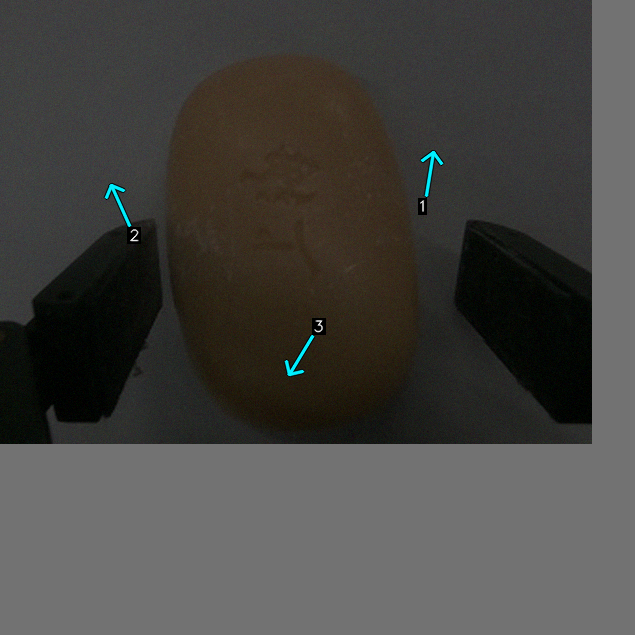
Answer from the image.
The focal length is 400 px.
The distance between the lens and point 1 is 11.2 cm.
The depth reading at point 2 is 11.5 cm.
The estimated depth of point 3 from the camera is 7.7 cm.
